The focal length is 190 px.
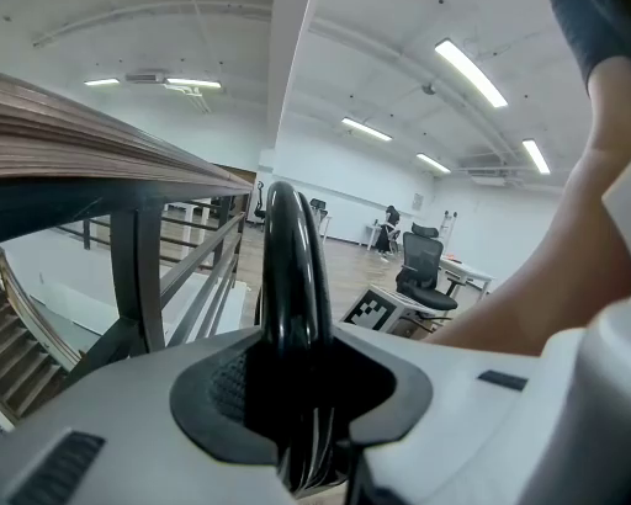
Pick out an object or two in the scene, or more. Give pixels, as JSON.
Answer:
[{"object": "chair tube", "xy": [290, 259]}]

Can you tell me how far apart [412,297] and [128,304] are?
1.865 meters

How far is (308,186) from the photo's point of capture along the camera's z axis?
16.282 ft

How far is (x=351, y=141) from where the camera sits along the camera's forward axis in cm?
473.0

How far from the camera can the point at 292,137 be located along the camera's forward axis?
4.382 meters

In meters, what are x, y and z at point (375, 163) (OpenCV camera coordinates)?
(1.834, -2.637, 5.112)

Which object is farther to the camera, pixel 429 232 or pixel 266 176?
pixel 266 176

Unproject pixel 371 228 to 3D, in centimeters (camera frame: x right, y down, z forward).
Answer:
(177.9, -74.3, 577.5)

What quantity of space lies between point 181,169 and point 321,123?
5.384 meters

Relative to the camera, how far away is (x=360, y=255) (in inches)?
182.18

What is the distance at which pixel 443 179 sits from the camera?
550.3 centimetres

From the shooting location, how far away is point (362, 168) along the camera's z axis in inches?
200.72

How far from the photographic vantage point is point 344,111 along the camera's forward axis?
11.946ft

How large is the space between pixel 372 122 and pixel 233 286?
480.5 cm

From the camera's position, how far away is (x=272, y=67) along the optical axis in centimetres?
118.5

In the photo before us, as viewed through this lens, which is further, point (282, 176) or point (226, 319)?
point (282, 176)

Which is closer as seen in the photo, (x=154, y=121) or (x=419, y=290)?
(x=419, y=290)

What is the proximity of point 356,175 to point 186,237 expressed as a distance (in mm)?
4864
